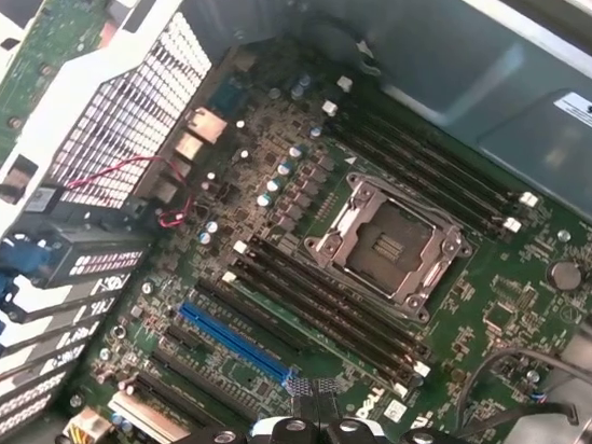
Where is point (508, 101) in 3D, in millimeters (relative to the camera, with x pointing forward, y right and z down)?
(226, 113, -64)

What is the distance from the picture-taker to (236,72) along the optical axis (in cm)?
31.0

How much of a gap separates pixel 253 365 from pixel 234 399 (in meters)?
0.028

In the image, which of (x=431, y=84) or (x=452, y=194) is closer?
(x=431, y=84)

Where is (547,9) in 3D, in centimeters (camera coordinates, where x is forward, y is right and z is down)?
(15.8, 9.4, -7.9)

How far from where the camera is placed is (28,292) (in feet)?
0.675

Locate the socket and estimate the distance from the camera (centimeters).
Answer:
(385,247), 30.4 centimeters

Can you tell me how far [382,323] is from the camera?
0.297 metres

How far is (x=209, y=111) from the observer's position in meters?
0.302

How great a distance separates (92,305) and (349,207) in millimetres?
186

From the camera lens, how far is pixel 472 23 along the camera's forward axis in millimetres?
186

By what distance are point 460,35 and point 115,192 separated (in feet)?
0.688

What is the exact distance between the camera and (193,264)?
0.312 m

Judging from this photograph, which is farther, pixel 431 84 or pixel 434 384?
pixel 434 384

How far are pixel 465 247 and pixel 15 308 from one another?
277 millimetres

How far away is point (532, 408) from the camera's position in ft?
0.900

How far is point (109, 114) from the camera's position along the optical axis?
0.206 m
